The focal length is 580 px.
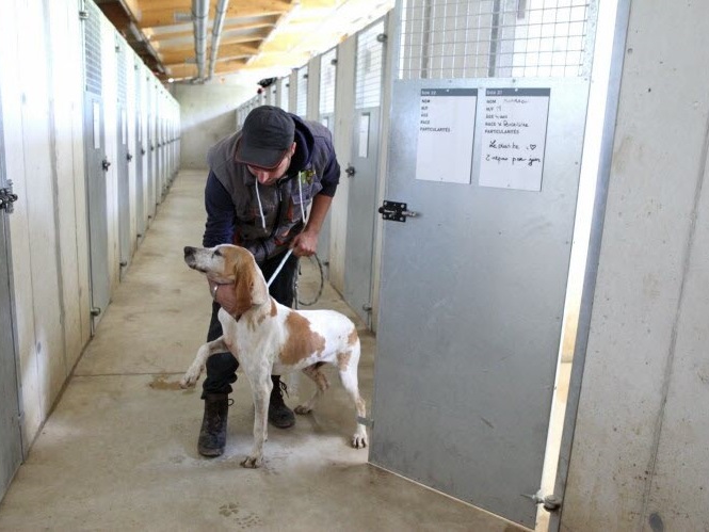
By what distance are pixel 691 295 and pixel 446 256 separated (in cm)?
77

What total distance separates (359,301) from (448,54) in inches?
96.1

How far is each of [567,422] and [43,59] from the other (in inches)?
101

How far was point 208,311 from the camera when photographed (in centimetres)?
415

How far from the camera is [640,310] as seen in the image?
158 centimetres

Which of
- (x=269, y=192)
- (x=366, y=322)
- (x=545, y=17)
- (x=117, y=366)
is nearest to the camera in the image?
(x=545, y=17)

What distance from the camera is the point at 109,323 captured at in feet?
12.5

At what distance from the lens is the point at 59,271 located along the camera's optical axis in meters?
2.75

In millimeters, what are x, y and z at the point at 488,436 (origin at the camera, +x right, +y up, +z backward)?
(465, -591, -2033)

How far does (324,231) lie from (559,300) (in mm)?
3804

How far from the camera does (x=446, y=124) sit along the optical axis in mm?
1957

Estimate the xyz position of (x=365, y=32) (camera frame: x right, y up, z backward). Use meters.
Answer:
(0.07, 1.64, -4.10)

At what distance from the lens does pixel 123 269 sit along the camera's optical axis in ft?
16.3

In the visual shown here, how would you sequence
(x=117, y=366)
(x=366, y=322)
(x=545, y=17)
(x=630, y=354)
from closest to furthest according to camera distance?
(x=630, y=354), (x=545, y=17), (x=117, y=366), (x=366, y=322)

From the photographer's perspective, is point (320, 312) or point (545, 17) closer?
point (545, 17)

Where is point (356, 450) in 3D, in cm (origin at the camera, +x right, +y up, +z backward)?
(1, -77, -244)

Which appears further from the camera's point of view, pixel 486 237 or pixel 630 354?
pixel 486 237

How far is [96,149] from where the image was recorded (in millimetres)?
3742

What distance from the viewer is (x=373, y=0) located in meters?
8.94

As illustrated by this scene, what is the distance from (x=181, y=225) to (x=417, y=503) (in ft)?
21.1

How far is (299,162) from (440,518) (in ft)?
4.61

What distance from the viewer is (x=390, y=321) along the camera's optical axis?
7.17ft

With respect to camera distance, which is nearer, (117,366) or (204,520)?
(204,520)
